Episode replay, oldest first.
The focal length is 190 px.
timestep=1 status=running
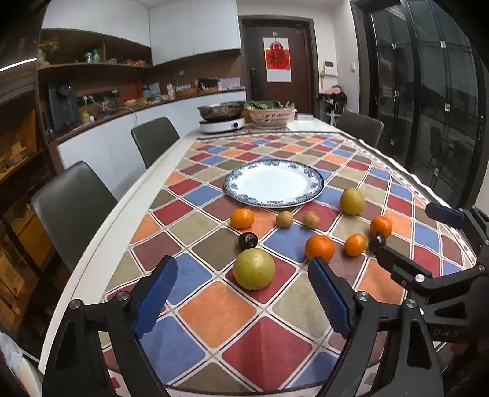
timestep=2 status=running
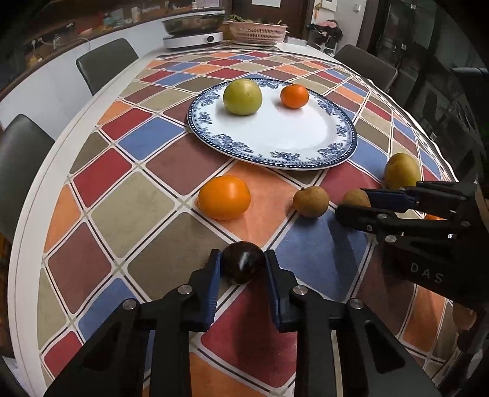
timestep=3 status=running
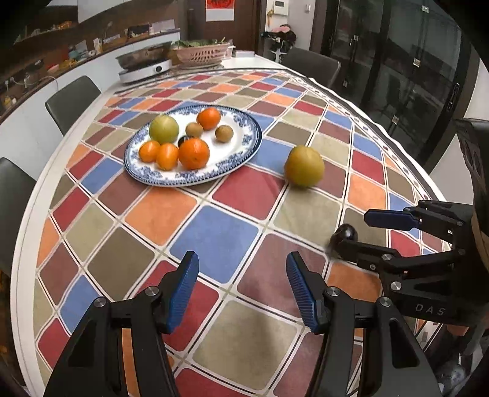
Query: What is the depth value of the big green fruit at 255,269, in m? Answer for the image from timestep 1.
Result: 0.195 m
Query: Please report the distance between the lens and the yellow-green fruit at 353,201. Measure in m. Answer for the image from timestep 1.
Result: 0.280 m
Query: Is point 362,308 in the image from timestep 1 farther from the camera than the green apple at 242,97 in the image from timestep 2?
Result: No
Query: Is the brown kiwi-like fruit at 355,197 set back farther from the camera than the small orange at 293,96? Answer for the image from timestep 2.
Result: No
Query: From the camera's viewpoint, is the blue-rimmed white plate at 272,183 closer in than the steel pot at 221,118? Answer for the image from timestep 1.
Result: Yes
